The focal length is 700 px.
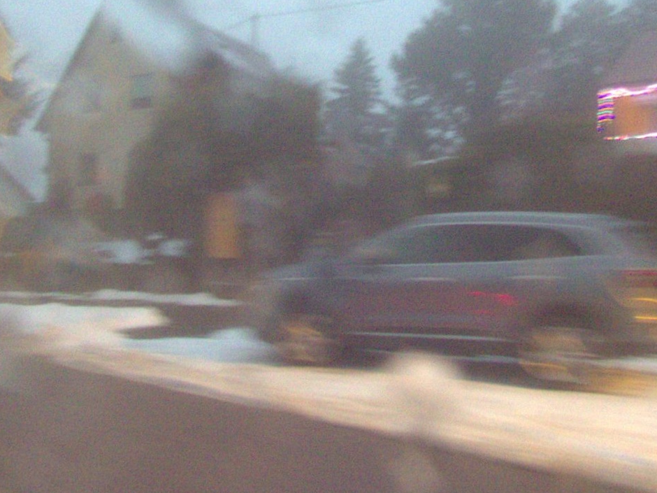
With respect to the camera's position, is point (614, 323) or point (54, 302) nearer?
point (614, 323)

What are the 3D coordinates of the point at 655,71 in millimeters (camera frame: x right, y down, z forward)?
(11004, -5743, 23727)

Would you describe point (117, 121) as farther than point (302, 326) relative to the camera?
Yes

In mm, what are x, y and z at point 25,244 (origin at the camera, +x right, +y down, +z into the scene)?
(-7760, -49, 17602)

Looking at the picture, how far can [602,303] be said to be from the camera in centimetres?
634

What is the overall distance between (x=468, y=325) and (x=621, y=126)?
751cm

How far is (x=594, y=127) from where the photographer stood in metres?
12.4

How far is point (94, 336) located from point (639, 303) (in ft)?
21.6

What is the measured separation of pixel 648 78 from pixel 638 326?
19988 millimetres

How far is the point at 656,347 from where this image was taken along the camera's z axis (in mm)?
6168

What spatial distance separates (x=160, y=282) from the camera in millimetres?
14008

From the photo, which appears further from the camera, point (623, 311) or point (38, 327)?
point (38, 327)

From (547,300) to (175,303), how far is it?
852 cm

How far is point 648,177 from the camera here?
9.57 m

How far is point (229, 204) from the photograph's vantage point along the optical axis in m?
13.1

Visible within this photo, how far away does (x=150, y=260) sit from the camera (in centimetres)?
1466

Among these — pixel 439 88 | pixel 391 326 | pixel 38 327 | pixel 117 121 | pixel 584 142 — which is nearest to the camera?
pixel 391 326

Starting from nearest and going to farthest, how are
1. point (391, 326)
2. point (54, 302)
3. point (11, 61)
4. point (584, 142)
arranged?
point (11, 61), point (391, 326), point (584, 142), point (54, 302)

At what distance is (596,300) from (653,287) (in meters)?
0.49

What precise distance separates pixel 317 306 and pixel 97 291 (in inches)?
350

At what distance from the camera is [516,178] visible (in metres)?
10.9

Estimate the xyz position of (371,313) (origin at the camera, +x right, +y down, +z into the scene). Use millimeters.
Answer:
(432, 662, 7137)

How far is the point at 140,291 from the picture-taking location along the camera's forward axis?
46.8ft
